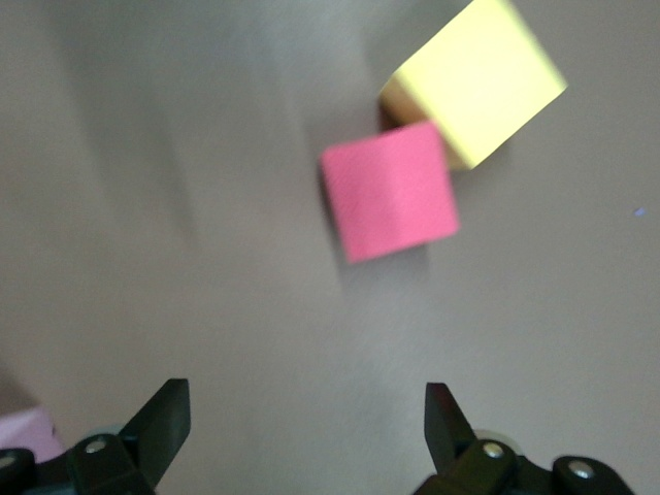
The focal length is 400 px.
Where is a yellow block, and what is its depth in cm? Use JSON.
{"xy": [482, 77], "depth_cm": 19.8}
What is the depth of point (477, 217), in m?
0.27
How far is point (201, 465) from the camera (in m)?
0.30
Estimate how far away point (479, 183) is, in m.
0.27
